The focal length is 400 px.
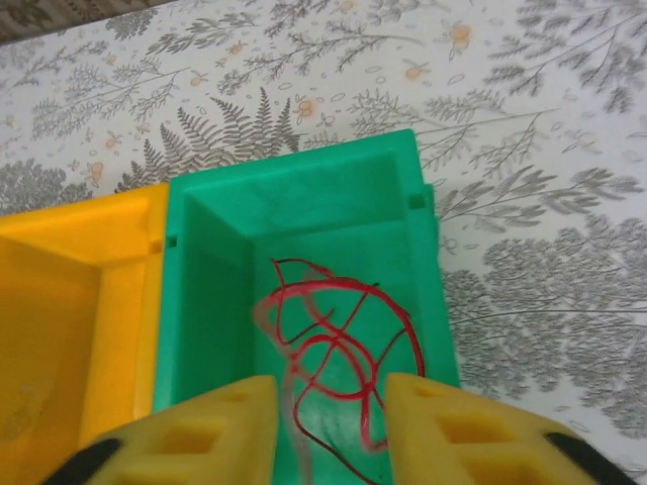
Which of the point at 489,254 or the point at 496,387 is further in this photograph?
the point at 489,254

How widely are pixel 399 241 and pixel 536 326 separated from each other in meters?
0.084

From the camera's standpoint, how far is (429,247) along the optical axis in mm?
151

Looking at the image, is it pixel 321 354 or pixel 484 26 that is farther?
pixel 484 26

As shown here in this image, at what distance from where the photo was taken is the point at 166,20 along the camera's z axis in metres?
0.363

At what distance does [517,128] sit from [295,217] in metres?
0.145

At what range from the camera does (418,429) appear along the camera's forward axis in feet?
0.214

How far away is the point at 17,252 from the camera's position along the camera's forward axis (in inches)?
8.93

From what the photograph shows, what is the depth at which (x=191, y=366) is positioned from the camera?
0.173 metres

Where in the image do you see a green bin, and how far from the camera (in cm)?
(303, 223), 23.2 cm

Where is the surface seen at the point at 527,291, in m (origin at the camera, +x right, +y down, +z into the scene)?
(0.107, 0.026, 0.208)

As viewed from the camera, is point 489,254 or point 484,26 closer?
point 489,254

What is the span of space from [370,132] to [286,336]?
0.471 feet

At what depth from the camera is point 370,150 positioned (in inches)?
6.72

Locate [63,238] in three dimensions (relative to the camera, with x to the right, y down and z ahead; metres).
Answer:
(-0.158, -0.002, 0.235)

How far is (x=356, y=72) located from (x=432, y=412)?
0.263 metres

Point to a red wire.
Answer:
(339, 349)

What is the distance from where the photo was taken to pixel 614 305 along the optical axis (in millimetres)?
195

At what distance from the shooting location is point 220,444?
0.063 meters
